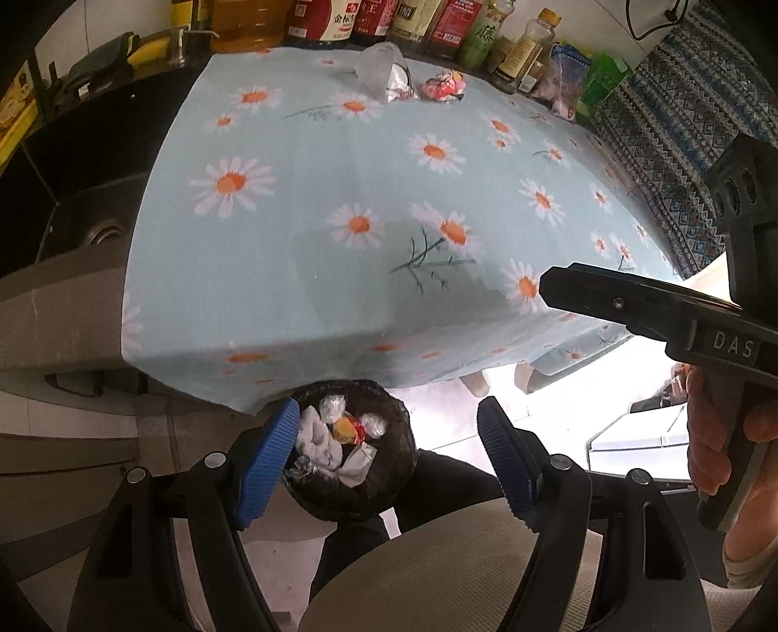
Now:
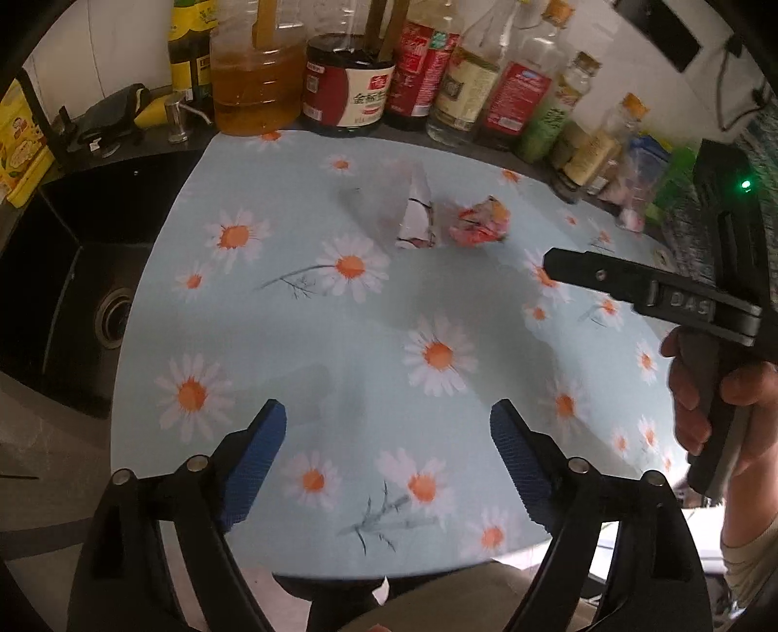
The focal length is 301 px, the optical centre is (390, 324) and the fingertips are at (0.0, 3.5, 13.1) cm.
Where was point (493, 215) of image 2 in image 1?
[453, 77]
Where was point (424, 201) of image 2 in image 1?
[403, 66]
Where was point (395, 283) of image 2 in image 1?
[390, 114]
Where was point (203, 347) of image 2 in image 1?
[239, 153]
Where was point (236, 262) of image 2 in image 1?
[260, 108]
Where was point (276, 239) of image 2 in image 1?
[290, 95]
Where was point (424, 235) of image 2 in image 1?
[405, 88]
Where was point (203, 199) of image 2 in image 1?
[219, 84]
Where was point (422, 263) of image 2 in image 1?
[406, 106]
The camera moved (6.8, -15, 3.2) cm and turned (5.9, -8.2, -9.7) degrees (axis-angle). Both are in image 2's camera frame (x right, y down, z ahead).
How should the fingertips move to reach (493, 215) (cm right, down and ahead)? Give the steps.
Same point in image 1: (453, 77)
Lens distortion: too large to triangulate
Depth by eye ≈ 23.4 cm
Right of the camera ≈ 8.8 cm
Down from the camera ≈ -9.3 cm
From the fingertips = (right, down, depth) − fingertips = (8.8, -9.3, 23.4) − (0.0, 3.5, 13.1) = (8.8, -12.8, 10.3) cm
Would closing now pinch that exact spot? no
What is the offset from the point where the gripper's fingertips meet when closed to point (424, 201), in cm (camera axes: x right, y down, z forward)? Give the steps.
Same point in image 1: (403, 66)
Lens distortion: too large to triangulate
Depth by eye ≈ 22.7 cm
Right of the camera ≈ 2.7 cm
Down from the camera ≈ -9.9 cm
From the fingertips = (right, down, depth) − fingertips = (2.7, -9.9, 22.7) − (0.0, 3.5, 13.1) = (2.7, -13.4, 9.6) cm
Would closing now pinch that exact spot? no
